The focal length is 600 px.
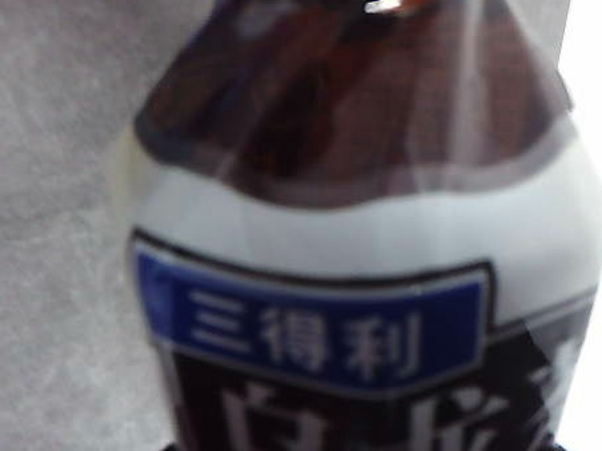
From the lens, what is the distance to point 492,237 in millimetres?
160

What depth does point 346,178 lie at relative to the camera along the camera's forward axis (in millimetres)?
103

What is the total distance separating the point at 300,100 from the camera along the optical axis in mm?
116

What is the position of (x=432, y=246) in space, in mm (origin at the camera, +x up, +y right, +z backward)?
(-4, 23, -105)

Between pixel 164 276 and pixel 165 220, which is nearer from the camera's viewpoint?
pixel 164 276

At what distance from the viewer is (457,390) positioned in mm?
60

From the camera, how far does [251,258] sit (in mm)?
65

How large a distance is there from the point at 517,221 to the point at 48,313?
181 millimetres

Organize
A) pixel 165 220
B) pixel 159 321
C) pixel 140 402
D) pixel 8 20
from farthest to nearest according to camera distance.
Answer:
1. pixel 140 402
2. pixel 8 20
3. pixel 165 220
4. pixel 159 321

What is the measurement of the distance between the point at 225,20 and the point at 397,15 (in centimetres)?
9.5

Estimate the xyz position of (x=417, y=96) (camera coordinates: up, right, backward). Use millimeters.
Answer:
(34, 31, -157)

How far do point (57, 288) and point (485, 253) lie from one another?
17.1 cm

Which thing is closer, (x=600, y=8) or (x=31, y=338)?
(x=31, y=338)

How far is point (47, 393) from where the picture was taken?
259 mm

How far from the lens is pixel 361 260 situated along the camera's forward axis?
2.48 inches

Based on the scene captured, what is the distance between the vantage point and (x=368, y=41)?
166 millimetres

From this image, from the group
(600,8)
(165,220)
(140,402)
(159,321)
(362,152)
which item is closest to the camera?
(159,321)

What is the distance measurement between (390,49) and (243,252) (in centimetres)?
14.1

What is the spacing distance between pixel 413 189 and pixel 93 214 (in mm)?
159

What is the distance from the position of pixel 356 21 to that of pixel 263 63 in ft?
0.19

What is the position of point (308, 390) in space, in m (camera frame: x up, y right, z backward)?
(-0.013, 0.001, -0.048)

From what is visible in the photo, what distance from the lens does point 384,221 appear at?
93mm

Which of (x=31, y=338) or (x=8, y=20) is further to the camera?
(x=31, y=338)
